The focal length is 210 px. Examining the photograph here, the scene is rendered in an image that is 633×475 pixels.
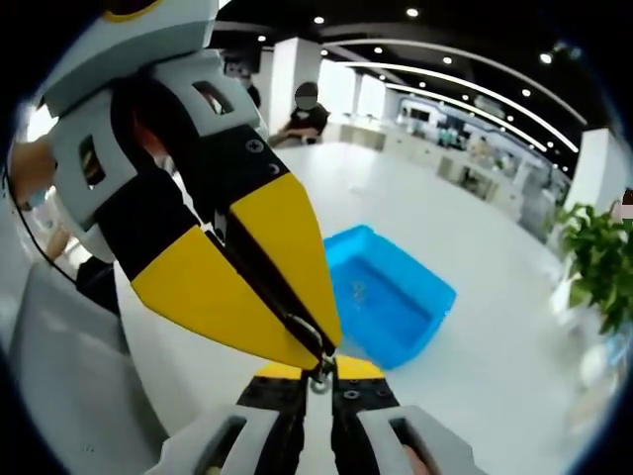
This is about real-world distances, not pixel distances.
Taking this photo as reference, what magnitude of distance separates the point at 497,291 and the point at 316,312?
1.425 ft

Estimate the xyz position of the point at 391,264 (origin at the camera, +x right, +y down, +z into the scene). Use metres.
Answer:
(0.100, 0.016, 0.279)

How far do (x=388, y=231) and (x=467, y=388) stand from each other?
0.32 metres

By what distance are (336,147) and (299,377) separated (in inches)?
40.46

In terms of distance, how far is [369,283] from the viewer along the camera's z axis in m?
0.28

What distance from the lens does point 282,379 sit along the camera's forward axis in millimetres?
75

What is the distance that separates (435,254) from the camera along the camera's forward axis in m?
0.36

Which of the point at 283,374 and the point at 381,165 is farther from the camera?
the point at 381,165

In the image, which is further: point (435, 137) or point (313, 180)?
point (435, 137)

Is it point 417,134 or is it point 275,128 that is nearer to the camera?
point 275,128

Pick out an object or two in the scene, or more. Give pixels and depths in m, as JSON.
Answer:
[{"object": "tray", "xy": [389, 310], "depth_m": 0.252}]

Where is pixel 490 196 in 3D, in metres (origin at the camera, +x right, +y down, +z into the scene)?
(2.129, -0.711, 1.899)

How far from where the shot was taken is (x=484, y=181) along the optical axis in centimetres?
301.6

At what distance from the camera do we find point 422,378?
18.4 cm

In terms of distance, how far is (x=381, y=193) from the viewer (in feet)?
1.79

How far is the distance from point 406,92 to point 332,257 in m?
5.92

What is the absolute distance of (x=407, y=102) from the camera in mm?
3982

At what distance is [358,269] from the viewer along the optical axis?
0.985ft
